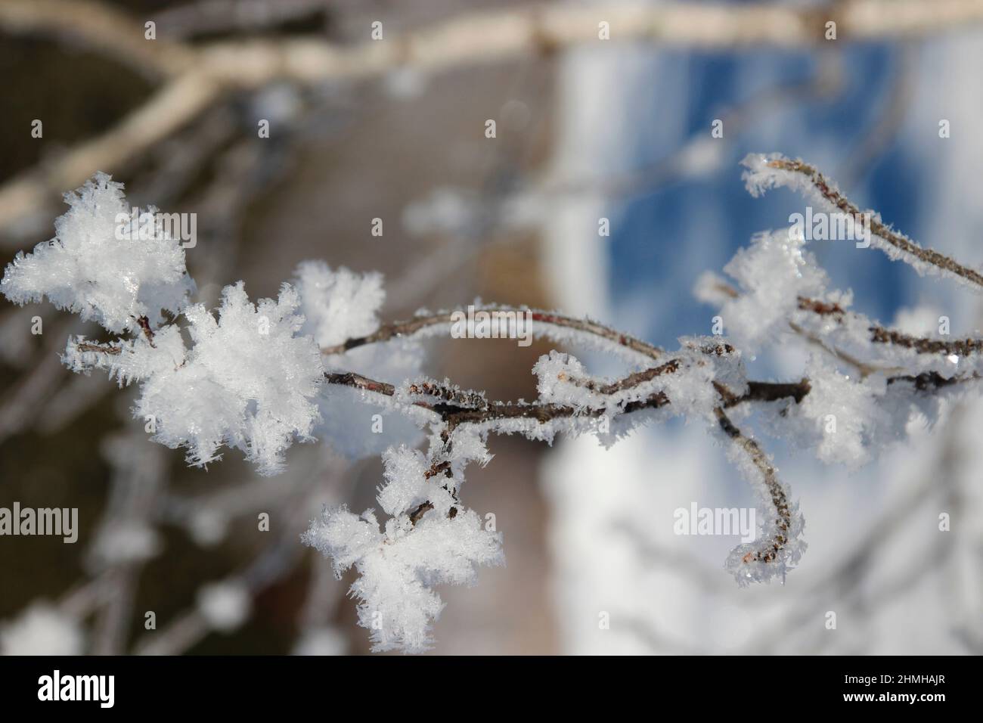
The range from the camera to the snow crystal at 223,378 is 4 in.
